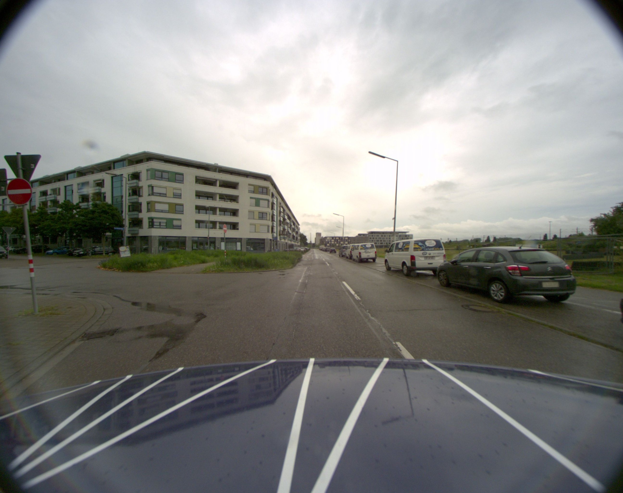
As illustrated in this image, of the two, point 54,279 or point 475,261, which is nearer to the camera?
point 475,261

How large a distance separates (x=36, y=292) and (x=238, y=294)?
756 centimetres

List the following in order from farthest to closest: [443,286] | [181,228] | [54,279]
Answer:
[181,228], [54,279], [443,286]

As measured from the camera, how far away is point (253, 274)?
13.4 metres

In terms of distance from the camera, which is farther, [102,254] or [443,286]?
[102,254]

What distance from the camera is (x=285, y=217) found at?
244 ft

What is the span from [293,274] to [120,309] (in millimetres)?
8507

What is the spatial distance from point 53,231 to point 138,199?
12.8 m

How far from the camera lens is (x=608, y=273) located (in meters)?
11.3

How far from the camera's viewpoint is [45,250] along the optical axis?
41.4 meters

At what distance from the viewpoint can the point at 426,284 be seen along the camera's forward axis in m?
9.66

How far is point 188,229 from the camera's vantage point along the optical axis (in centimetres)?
4051

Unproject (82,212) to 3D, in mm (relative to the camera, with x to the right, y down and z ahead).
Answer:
(-40064, -6307, 38093)

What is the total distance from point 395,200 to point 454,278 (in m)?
10.9

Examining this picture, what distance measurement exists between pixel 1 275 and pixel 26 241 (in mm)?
72360

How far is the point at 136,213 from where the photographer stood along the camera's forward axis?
38668 millimetres

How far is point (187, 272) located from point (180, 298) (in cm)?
699

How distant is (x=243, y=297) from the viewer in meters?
7.48

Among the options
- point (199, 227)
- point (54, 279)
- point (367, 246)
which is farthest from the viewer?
point (199, 227)

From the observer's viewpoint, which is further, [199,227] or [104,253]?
[199,227]

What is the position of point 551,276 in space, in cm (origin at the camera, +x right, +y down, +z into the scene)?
(583, 68, 534)

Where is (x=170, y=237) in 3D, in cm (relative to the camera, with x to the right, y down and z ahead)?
(-2552, -206, 3919)

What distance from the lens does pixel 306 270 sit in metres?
15.4
